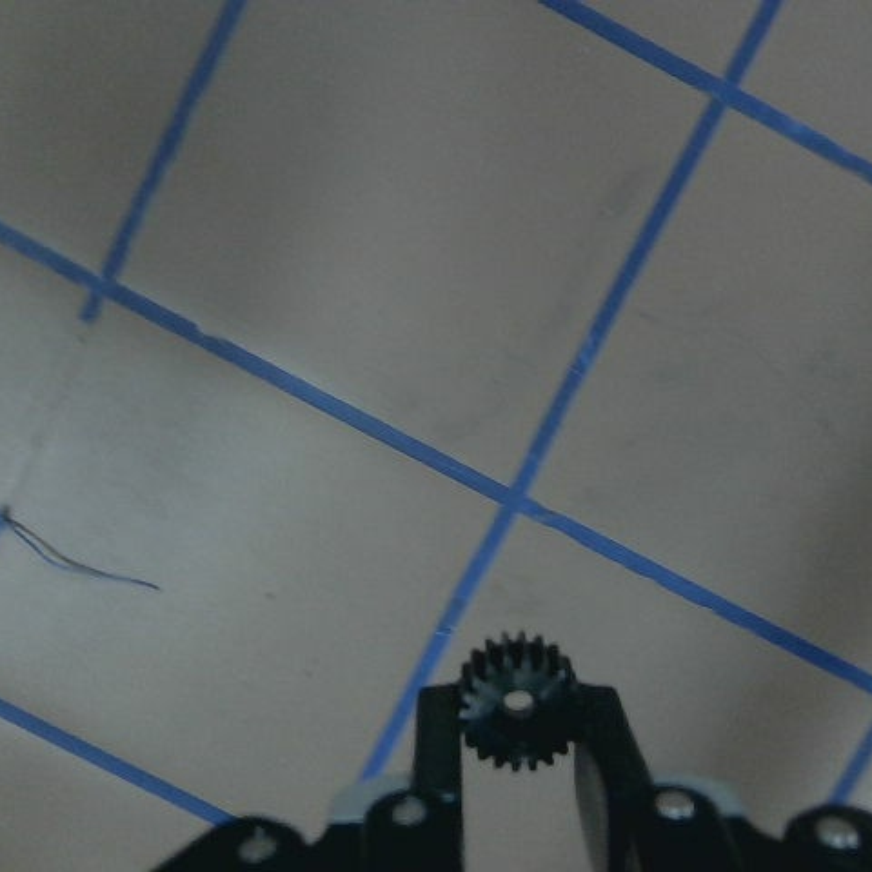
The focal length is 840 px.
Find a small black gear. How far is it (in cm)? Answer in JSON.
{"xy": [516, 689], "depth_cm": 14.8}
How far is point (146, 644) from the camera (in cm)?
47.3
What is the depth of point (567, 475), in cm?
46.0
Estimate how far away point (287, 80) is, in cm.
44.1
